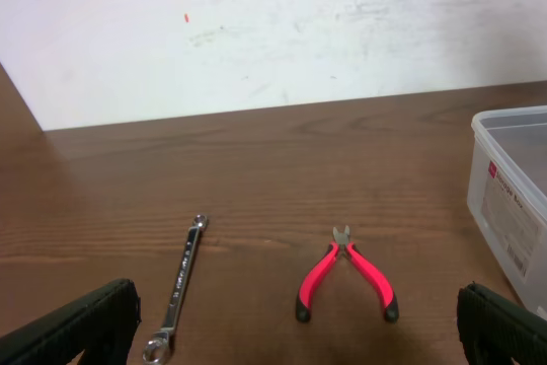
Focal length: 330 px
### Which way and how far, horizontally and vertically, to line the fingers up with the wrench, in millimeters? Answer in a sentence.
The sideways and vertical offset from the gripper's axis to the wrench is 108 millimetres to the left and 153 millimetres down.

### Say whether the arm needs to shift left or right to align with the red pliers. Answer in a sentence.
Relative to the gripper, the red pliers are on the right.

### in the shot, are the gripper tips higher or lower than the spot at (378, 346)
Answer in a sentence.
In the shot, the gripper tips appear higher than the spot at (378, 346).

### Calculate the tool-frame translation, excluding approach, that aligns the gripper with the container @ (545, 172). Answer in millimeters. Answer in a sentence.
To center the container @ (545, 172) on the tool axis, the gripper moves 253 millimetres to the right and 66 millimetres down.

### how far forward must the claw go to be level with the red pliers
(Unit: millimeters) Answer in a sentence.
The approach depth from the fingertips to the red pliers is about 183 millimetres.

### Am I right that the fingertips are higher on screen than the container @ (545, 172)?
No.

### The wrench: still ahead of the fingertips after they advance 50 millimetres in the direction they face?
yes

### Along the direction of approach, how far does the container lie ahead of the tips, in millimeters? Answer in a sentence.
Projected onto the approach axis, the distance from the fingertips to the container comes to 236 millimetres.

